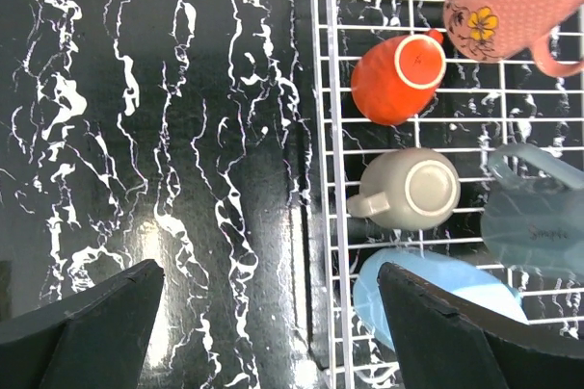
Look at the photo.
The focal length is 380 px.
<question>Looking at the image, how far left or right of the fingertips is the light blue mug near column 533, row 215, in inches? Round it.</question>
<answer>That's 8 inches right.</answer>
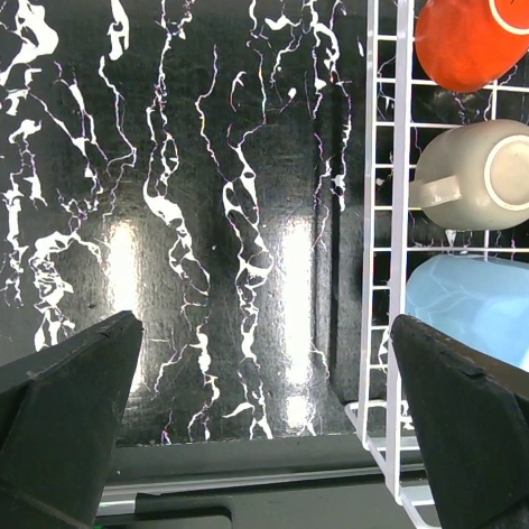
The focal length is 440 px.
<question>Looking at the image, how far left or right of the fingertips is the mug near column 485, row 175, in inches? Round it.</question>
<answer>That's 4 inches right.</answer>
